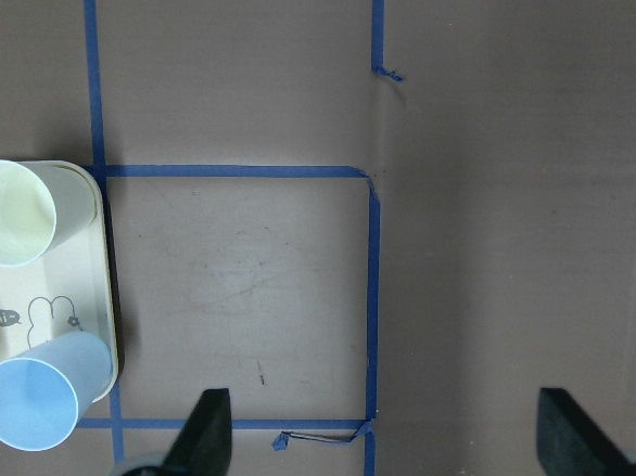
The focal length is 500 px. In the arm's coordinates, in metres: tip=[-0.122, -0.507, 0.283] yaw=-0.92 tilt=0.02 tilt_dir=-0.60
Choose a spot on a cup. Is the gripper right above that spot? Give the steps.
Cup: at (51, 383)
Spot straight below the gripper: (360, 246)
Error right in the image ≈ -0.278 m
Error up in the image ≈ -0.115 m
Image right, in the arm's axes = (cos(yaw), sin(yaw)) = (cos(-0.92), sin(-0.92)) = (0.606, -0.796)
Image up, in the arm's axes = (-sin(yaw), cos(yaw)) = (0.796, 0.606)
Move = error right * image right + error up * image up = -0.278 * (0.606, -0.796) + (-0.115) * (0.796, 0.606) = (-0.260, 0.152) m
Target = tip + move = (-0.122, -0.507) + (-0.260, 0.152) = (-0.382, -0.355) m
Length of the move = sqrt((-0.260)^2 + 0.152^2) = 0.301 m
Lined up (within 0.02 m)? 0.301 >= 0.02, so no
